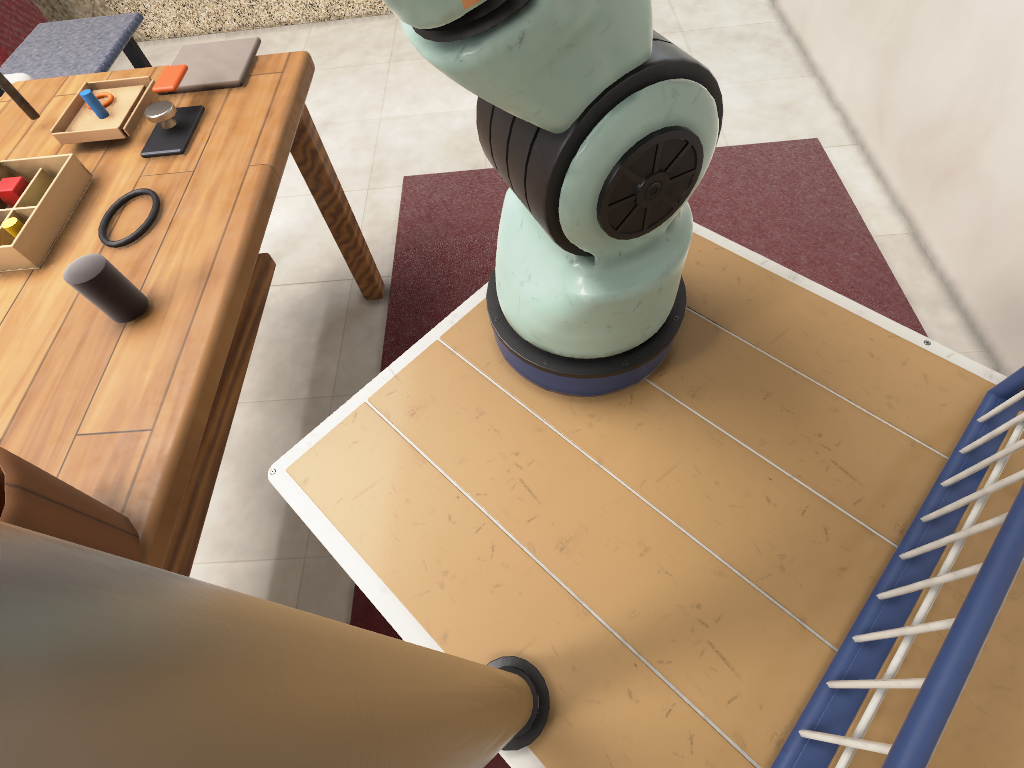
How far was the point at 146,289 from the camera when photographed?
840 millimetres

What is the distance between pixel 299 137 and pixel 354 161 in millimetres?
1046

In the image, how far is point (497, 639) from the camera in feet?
1.143

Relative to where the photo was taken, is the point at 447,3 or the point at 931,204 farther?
the point at 931,204

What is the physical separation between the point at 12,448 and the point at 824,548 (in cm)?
97.1

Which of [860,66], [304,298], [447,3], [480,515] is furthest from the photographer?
[860,66]

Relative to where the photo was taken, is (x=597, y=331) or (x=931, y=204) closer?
(x=597, y=331)

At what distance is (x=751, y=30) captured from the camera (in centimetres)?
252.6

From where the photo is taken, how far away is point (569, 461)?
410mm

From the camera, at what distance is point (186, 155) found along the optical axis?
1.025m

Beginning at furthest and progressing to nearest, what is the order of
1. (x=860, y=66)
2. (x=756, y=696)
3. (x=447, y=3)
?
(x=860, y=66) > (x=756, y=696) > (x=447, y=3)

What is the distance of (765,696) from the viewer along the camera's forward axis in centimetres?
31.9

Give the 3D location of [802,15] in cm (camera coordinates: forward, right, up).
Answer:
(237.5, 135.2, 171.5)

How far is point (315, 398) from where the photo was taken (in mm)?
1633

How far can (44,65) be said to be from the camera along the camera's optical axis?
1879 millimetres

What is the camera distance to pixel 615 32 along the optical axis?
22.7 centimetres

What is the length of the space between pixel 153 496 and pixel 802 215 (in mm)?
2067

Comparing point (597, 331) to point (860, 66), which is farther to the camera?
point (860, 66)

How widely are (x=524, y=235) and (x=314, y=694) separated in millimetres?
370

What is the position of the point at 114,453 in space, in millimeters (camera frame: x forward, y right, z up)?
(685, -534, -93)

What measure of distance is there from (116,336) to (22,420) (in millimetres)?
164

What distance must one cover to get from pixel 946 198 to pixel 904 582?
1.866 metres

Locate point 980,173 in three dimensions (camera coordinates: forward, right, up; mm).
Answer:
(1504, 1381, 620)
